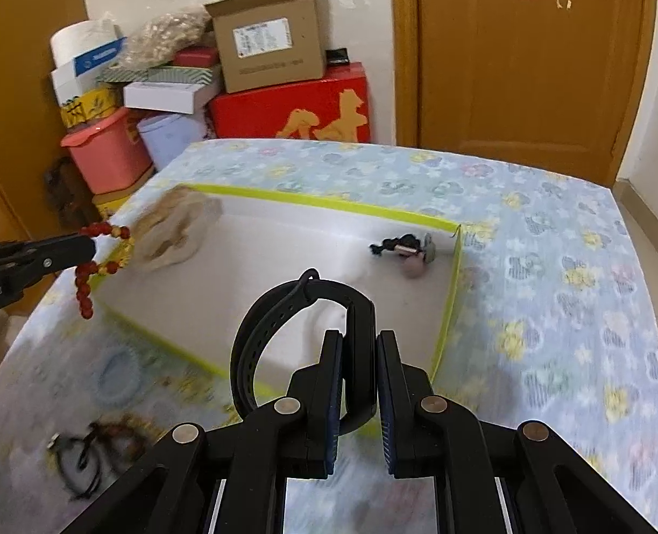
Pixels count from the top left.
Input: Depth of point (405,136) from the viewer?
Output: Approx. 37.4 inches.
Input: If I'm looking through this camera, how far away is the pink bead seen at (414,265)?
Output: Approx. 9.0 inches.
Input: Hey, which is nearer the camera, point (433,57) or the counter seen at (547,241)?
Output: The counter seen at (547,241).
